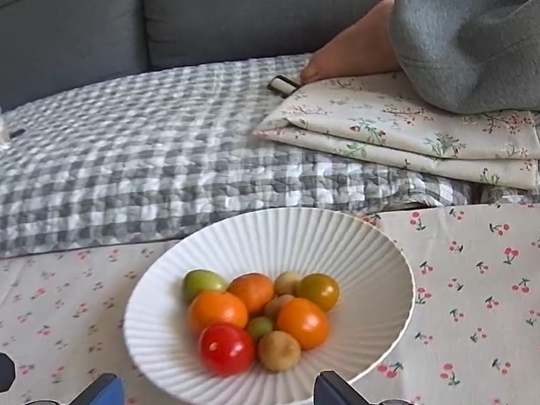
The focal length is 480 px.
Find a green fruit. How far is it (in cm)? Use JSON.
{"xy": [199, 282], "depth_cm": 38.2}
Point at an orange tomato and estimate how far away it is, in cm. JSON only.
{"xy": [302, 320], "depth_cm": 33.1}
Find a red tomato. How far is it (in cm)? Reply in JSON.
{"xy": [224, 345], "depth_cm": 31.4}
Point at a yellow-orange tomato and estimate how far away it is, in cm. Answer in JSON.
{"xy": [252, 287], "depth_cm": 37.6}
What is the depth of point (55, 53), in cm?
97.6
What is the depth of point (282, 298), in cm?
36.4
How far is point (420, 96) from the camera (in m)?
0.512
